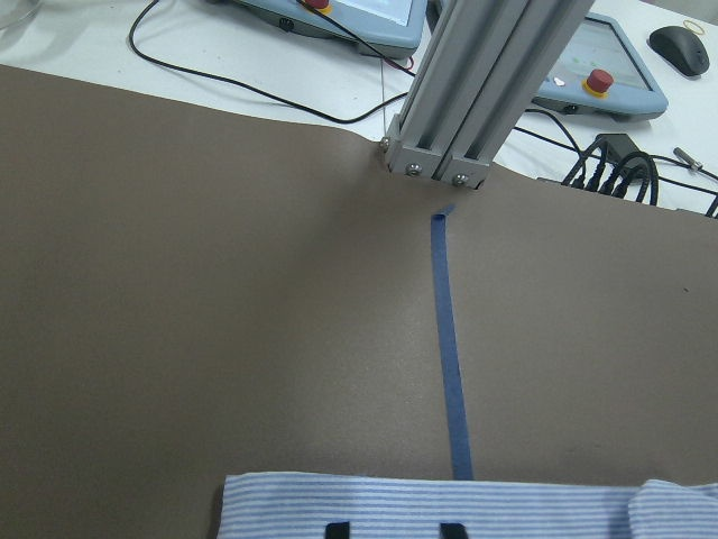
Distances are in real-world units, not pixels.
Q1. Please compute the straight-line distance between the spot at pixel [599, 312] and the spot at pixel [489, 262].
A1. 7.2 centimetres

Q2. In this picture, how far from the camera is the spot at pixel [28, 225]?
A2. 24.2 centimetres

Q3. How far is the spot at pixel [110, 518] to the spot at pixel [637, 255]?
A3. 33.7 centimetres

